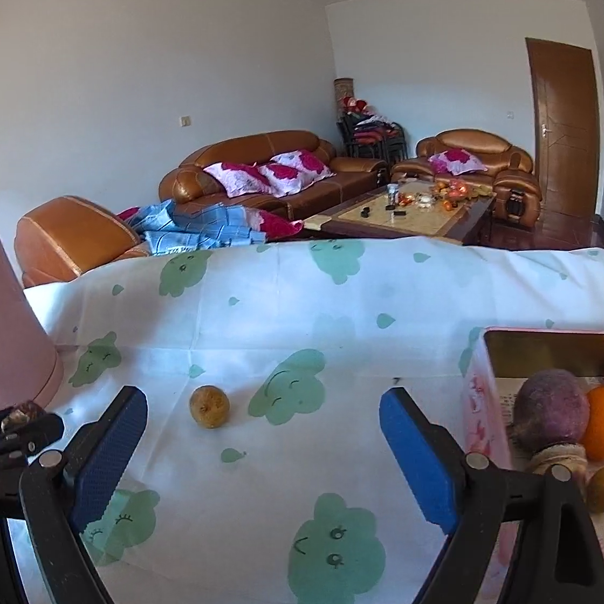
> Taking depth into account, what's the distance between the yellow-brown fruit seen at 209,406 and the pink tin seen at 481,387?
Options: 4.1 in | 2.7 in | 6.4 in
6.4 in
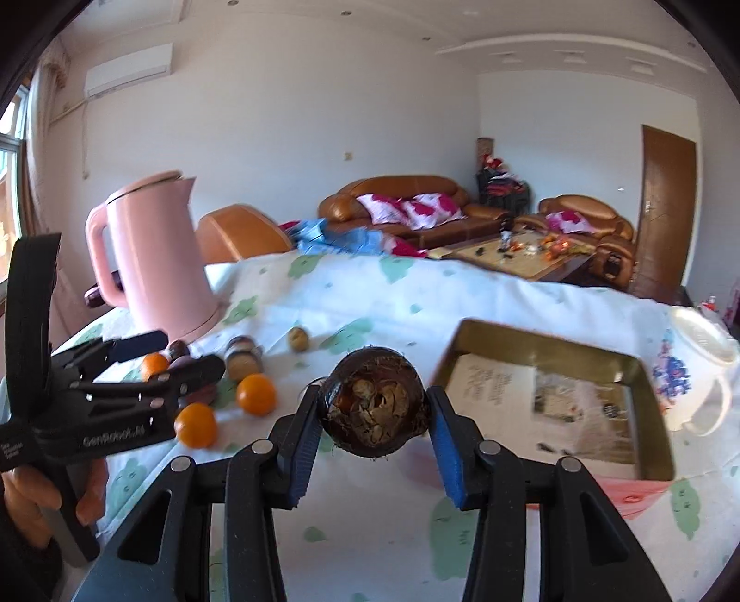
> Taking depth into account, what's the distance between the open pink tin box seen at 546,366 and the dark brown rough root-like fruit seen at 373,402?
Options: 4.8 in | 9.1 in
9.1 in
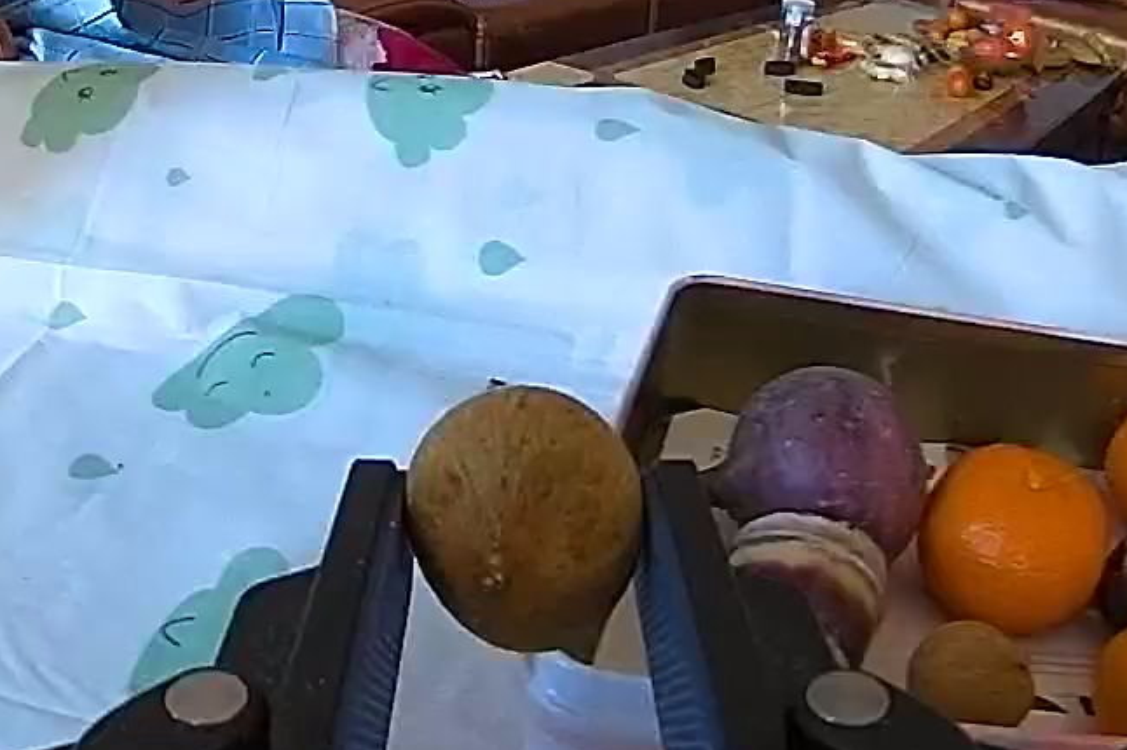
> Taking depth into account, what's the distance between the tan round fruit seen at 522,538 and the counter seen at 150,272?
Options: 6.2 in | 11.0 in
11.0 in
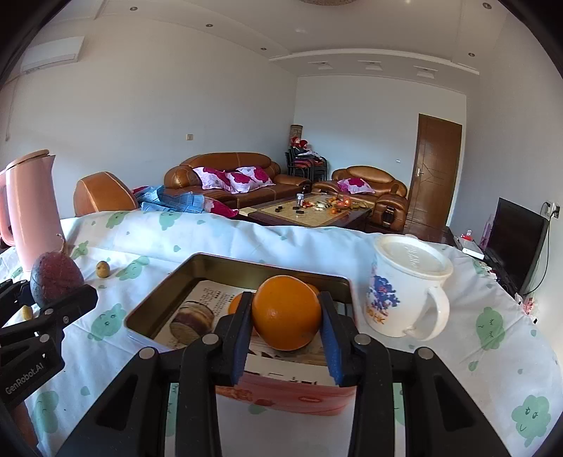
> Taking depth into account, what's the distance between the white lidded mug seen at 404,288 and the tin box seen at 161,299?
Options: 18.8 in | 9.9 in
9.9 in
